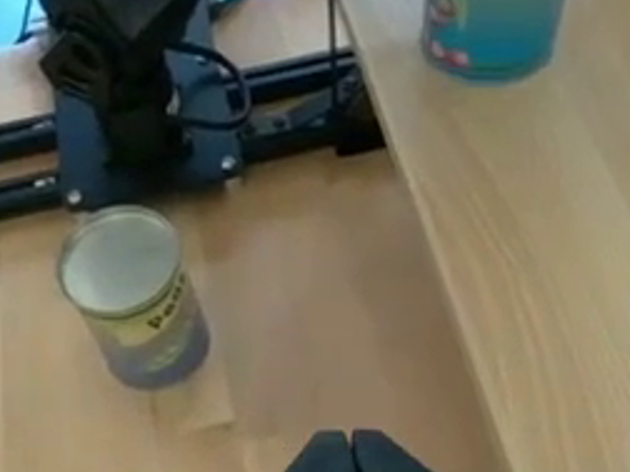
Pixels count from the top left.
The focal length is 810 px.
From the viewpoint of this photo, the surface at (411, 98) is 413 mm away.
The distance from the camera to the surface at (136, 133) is 534 mm.
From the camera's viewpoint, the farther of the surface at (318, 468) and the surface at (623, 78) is the surface at (623, 78).
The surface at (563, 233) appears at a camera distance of 362 mm.
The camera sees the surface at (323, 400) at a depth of 481 mm.
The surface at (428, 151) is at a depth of 393 mm.
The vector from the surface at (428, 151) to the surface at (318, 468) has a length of 315 mm.
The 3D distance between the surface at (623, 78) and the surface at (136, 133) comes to 294 mm.
